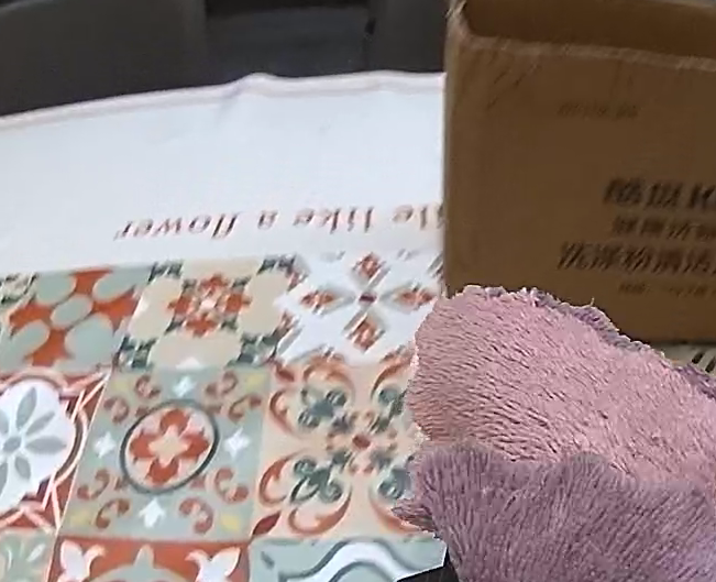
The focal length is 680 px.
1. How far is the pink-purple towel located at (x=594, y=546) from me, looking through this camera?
7.9 centimetres.
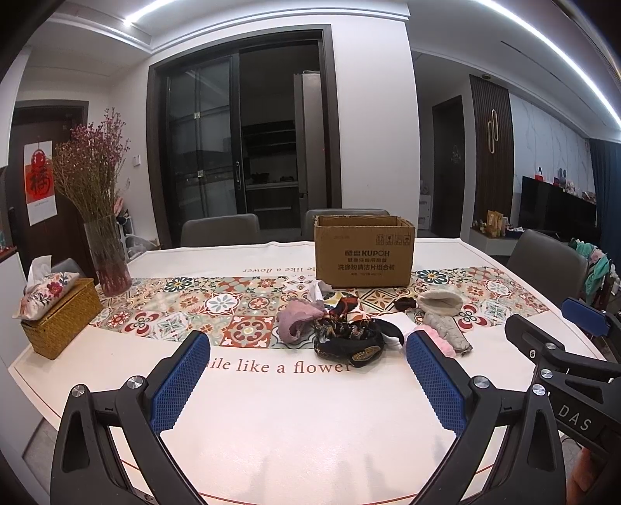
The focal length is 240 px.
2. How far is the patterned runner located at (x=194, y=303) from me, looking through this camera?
53.5 centimetres.
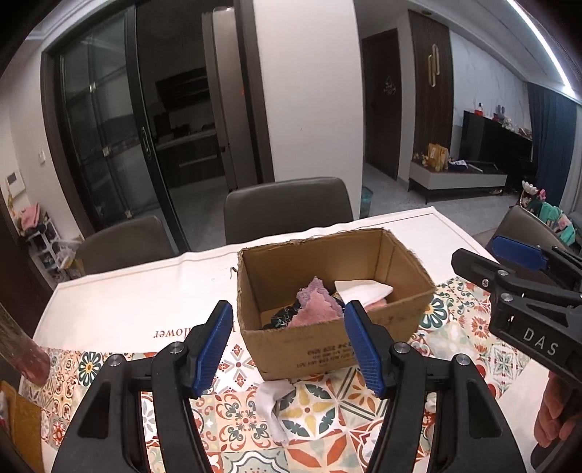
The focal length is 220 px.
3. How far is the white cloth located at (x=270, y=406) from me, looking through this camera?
23.5 centimetres.
